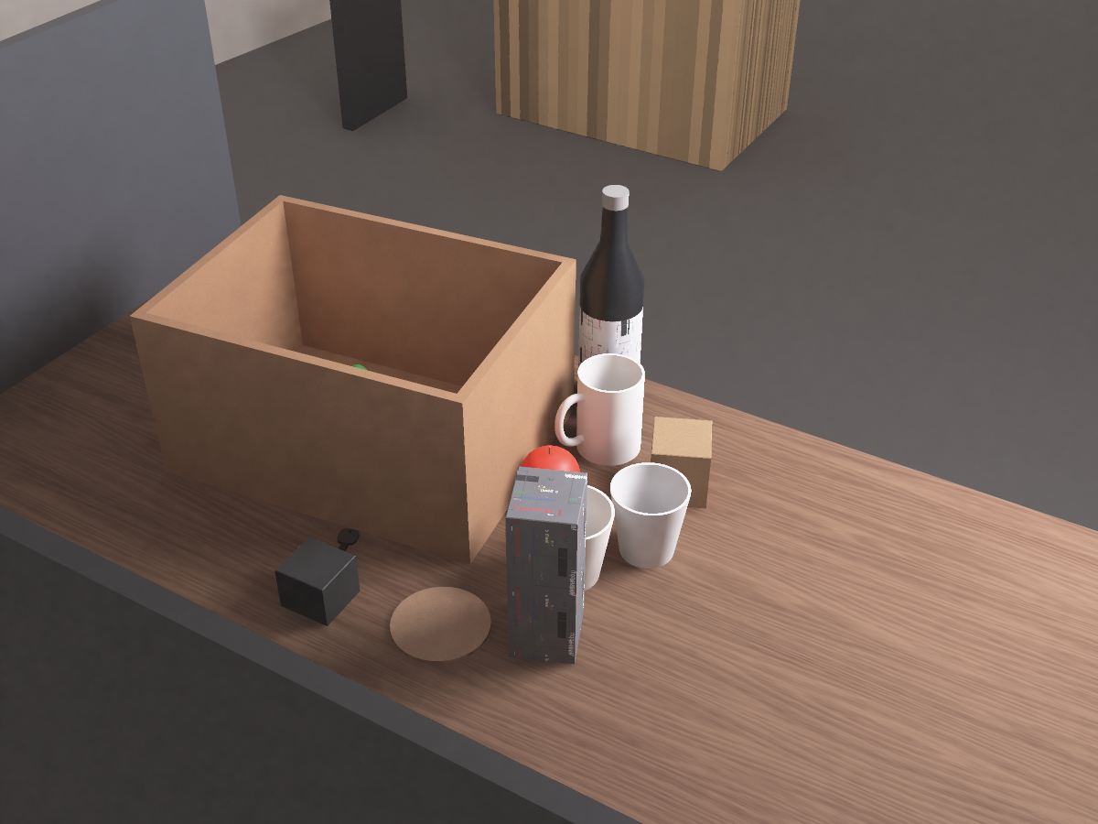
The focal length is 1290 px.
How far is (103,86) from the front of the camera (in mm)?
1636

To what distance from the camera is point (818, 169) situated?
12.652ft

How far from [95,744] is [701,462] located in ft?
2.282

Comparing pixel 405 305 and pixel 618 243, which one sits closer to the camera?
pixel 618 243

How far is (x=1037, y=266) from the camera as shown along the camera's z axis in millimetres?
3414

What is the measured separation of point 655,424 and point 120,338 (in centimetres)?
76.4

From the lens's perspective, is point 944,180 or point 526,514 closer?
point 526,514

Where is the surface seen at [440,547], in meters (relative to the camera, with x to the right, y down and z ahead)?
(-0.119, 0.149, 1.407)

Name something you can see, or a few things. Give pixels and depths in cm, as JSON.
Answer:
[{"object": "mug", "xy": [606, 411], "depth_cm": 148.8}]

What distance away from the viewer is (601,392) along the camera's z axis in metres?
1.473

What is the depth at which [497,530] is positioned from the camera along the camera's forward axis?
4.745 feet

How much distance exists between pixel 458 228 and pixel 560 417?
2.158 meters

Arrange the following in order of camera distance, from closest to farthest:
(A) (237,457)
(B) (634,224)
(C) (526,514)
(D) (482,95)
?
(C) (526,514)
(A) (237,457)
(B) (634,224)
(D) (482,95)

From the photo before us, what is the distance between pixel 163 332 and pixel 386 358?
36.0 centimetres

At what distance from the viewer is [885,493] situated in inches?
59.00

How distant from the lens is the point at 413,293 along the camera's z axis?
1.601 meters

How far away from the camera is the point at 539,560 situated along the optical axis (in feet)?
3.968

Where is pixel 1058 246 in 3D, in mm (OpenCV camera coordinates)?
(1384, -449, 3498)
